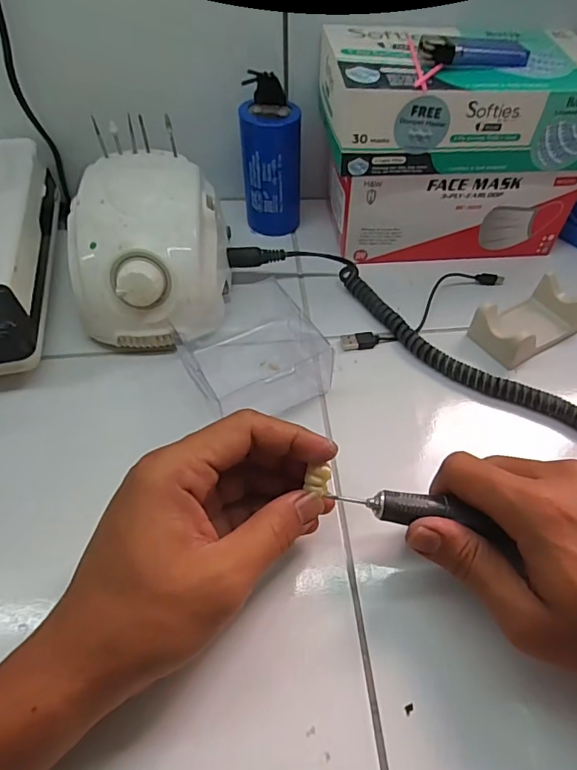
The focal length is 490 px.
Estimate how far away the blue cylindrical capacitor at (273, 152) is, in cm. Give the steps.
Edges: (270, 71), (269, 236)
Physical size ~ 14.0 cm
Apparent size = sqrt((270 - 269)**2 + (236 - 71)**2) = 165 px
Depth = focal length * physical size / apparent size = 490 * 14.0 / 165 = 41.6 cm
